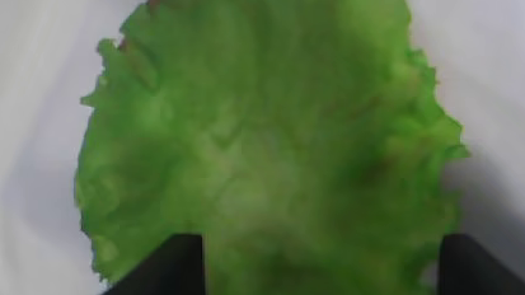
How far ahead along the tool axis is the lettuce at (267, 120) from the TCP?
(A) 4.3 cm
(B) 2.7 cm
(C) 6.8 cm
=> (A)
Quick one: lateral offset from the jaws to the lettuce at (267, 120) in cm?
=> 1.4 cm to the left
